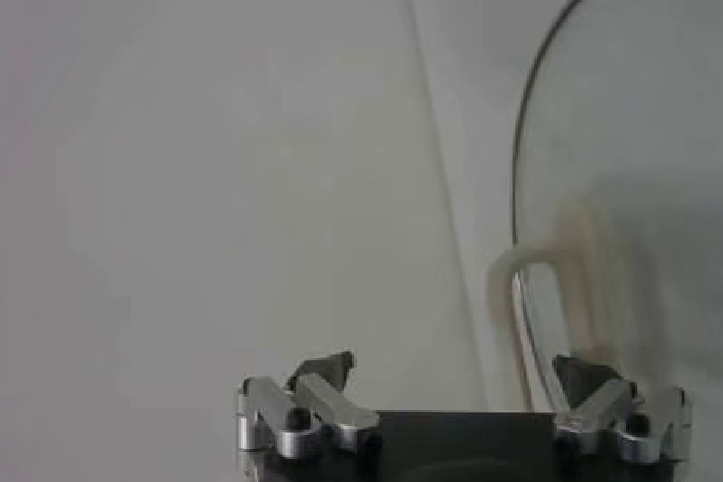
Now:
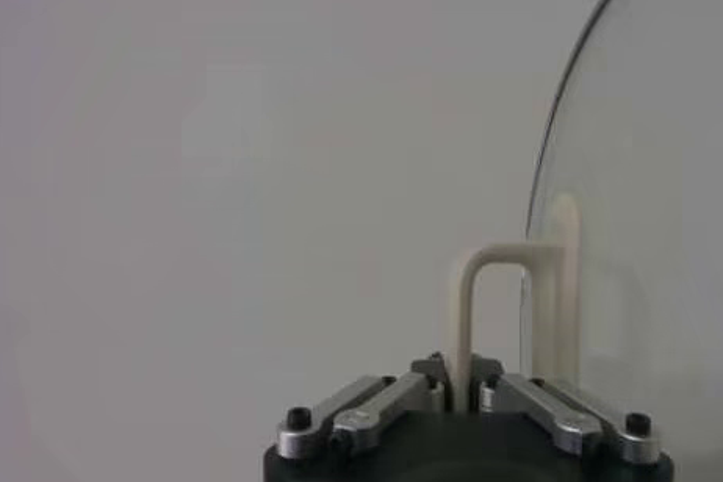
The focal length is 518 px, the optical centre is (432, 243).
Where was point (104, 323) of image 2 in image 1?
out of view
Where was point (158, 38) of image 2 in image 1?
out of view
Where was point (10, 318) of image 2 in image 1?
out of view
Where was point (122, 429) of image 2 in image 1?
out of view
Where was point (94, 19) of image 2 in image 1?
out of view
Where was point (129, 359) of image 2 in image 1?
out of view
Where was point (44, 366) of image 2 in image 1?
out of view
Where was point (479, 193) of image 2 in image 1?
[123, 241]
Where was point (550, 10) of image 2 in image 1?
[151, 39]
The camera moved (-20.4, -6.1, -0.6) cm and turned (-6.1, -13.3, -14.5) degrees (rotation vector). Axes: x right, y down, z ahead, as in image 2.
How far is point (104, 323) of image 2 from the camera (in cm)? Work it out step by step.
Same point in image 1: out of view, so can't triangulate
Estimated depth: about 59.2 cm
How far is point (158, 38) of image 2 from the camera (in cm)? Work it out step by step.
Same point in image 1: out of view, so can't triangulate
Estimated depth: about 55.7 cm
